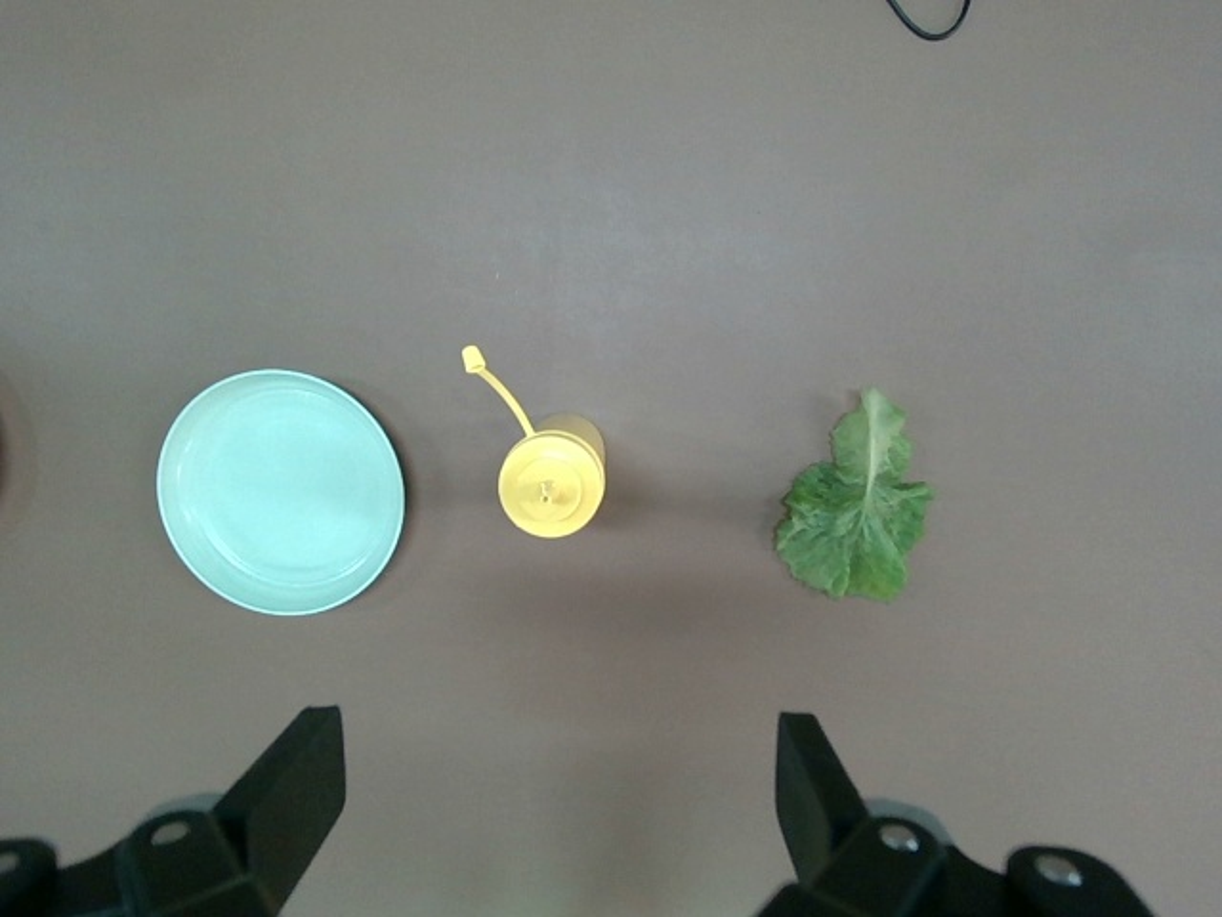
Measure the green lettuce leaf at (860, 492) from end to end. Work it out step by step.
Physical size ≈ 15.9 cm
Edge pixels: (827, 593), (890, 404)
Size in the image = √((890 − 827)² + (593 − 404)²) = 199 px
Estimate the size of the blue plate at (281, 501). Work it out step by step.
Physical size ≈ 19.6 cm
Edge pixels: (159, 492), (403, 492)
Size in the image = 403 − 159 = 244 px
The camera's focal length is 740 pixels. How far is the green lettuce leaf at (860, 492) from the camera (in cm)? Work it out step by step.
Distance = focal length × physical size ÷ size in the image = 740 × 15.9 ÷ 199 = 59.1 cm
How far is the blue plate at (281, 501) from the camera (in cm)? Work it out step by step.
Distance = focal length × physical size ÷ size in the image = 740 × 19.6 ÷ 244 = 59.4 cm
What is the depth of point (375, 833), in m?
0.650
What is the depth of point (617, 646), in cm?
62.0
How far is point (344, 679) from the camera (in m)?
0.630
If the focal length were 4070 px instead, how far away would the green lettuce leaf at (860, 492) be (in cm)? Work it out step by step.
Distance = focal length × physical size ÷ size in the image = 4070 × 15.9 ÷ 199 = 325.2 cm
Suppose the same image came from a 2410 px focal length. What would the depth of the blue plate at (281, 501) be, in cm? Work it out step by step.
Distance = focal length × physical size ÷ size in the image = 2410 × 19.6 ÷ 244 = 193.6 cm
